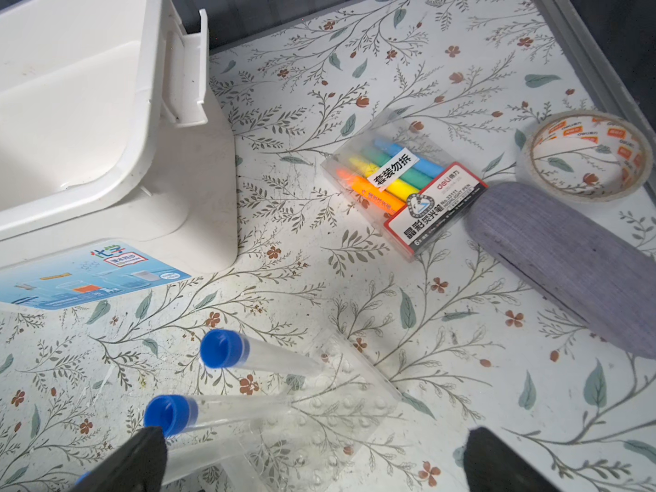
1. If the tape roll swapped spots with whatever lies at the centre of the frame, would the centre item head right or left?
right
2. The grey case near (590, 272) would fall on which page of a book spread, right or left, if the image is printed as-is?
right
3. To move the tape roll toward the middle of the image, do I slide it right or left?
left
